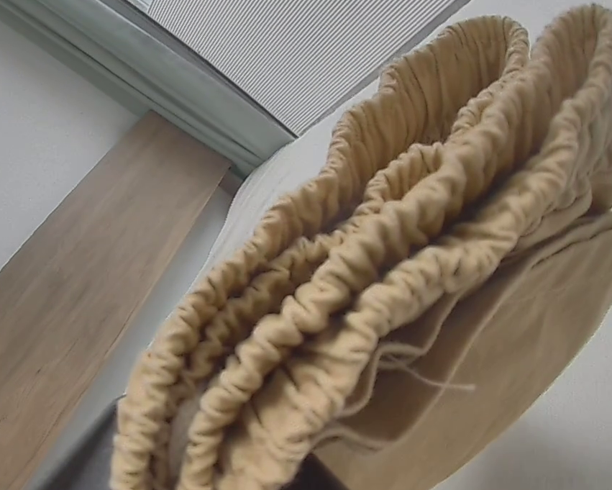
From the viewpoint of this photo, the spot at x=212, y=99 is 46.9 inches away.
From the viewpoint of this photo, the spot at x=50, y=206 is 38.5 inches away.
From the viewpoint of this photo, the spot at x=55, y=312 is 33.8 inches away.
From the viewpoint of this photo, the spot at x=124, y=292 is 39.5 inches away.
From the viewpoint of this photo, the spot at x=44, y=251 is 35.1 inches away.
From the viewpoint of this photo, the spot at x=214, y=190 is 52.5 inches away.
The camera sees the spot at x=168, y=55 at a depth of 43.0 inches.
